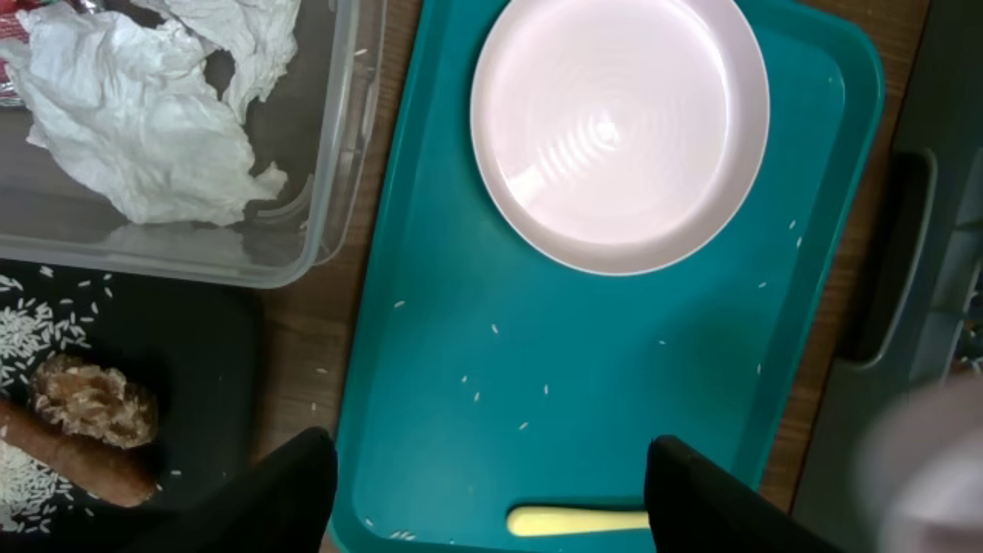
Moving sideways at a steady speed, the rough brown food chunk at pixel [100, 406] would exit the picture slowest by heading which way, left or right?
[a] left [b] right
b
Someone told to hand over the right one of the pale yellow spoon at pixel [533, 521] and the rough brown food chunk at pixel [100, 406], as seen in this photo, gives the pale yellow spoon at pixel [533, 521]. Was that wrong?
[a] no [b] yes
a
